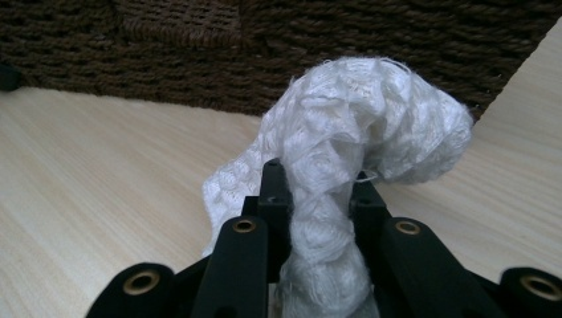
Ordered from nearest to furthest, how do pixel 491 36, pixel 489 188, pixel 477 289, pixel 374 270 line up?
pixel 477 289, pixel 374 270, pixel 491 36, pixel 489 188

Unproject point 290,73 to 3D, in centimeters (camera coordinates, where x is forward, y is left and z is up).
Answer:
(18.4, -0.7, 5.5)

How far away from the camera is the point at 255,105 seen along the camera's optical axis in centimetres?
21.4

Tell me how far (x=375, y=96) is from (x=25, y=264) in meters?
0.211

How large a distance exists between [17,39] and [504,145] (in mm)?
356

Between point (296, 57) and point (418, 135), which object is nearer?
point (418, 135)

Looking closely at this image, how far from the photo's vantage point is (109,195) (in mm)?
191

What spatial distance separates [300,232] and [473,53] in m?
0.141

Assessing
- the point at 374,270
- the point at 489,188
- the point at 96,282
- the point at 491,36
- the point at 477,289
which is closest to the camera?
the point at 477,289

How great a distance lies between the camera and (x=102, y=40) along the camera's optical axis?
7.43 inches

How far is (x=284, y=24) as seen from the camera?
15.5 centimetres

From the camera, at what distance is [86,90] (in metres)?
0.239

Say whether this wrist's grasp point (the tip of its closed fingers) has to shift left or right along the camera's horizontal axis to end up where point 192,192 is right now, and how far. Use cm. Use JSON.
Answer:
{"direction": "left", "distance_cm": 6.7}

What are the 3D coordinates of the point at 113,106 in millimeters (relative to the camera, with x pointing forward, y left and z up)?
(236, 137, 44)

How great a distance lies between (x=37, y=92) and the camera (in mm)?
248

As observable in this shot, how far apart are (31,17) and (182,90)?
101 millimetres

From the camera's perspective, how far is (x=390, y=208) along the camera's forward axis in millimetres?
181

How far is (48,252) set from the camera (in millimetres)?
171

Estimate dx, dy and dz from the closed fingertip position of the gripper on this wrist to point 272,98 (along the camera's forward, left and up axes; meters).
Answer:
(0.092, 0.014, 0.052)

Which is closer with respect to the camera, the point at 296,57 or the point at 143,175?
the point at 296,57

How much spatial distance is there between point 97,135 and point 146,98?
0.153 ft

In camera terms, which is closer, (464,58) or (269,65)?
(464,58)

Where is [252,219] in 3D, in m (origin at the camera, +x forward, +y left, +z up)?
(0.073, 0.007, -0.015)

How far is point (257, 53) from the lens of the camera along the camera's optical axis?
0.177 meters

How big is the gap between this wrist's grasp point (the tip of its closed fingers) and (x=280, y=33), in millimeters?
92

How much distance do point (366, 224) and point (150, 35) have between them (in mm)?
172

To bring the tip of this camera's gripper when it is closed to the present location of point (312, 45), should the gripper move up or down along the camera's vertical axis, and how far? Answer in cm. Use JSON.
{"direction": "up", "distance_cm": 7.3}
